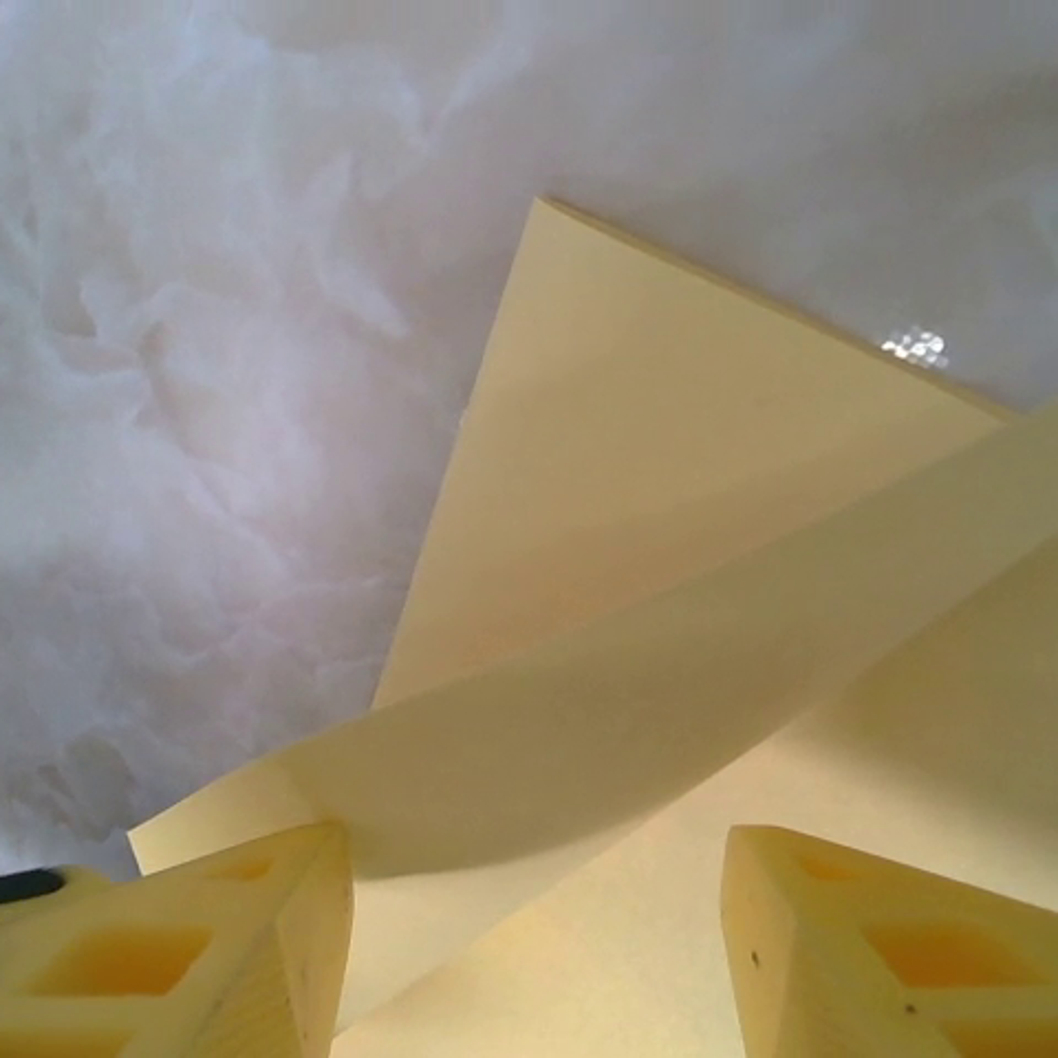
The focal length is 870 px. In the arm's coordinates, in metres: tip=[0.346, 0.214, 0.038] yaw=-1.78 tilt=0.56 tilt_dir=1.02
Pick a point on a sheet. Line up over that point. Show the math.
Sheet: pixel (710, 508)
Going straight down, the gripper lands at: (560, 843)
Gap right in the picture ≈ 0.009 m
Gap up in the picture ≈ 0.036 m
Picture right, in the arm's axes = (cos(yaw), sin(yaw)) = (cos(-1.78), sin(-1.78)) = (-0.208, -0.978)
Picture up, in the arm's axes = (-sin(yaw), cos(yaw)) = (0.978, -0.208)
Move = gap right × picture right + gap up × picture up = 0.009 × (-0.208, -0.978) + 0.036 × (0.978, -0.208) = (0.033, -0.016) m
Goal = tip + move = (0.346, 0.214) + (0.033, -0.016) = (0.379, 0.198) m
Length of the move = √(0.033² + (-0.016)²) = 0.037 m
Lined up already (within 0.02 m)? 0.037 ≥ 0.02, so no
